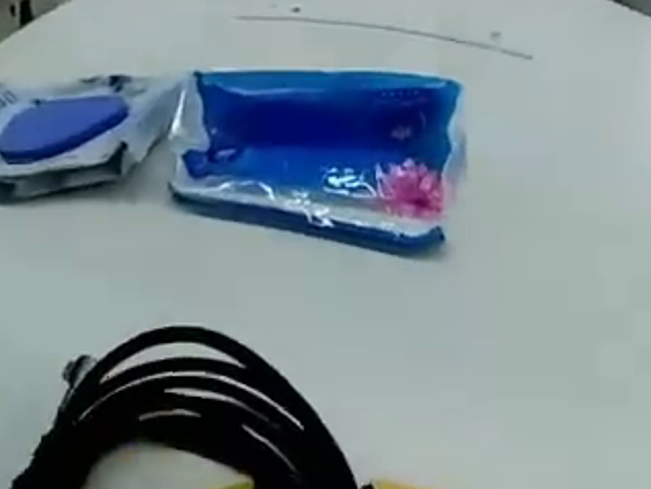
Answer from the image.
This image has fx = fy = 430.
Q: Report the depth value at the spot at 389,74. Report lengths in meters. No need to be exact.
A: 0.19 meters
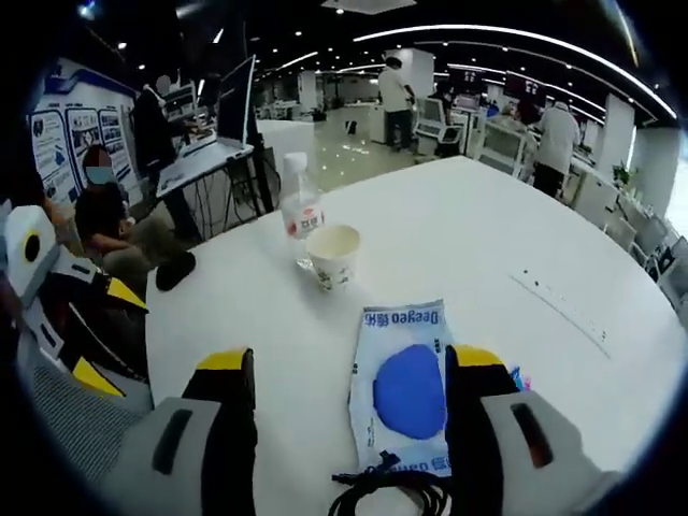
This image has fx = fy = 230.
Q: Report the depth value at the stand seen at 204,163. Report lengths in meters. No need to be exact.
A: 0.46 meters
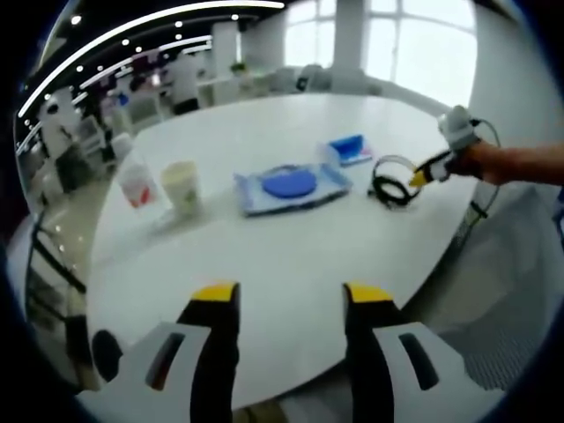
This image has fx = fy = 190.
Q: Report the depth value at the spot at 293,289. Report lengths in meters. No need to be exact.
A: 0.22 meters
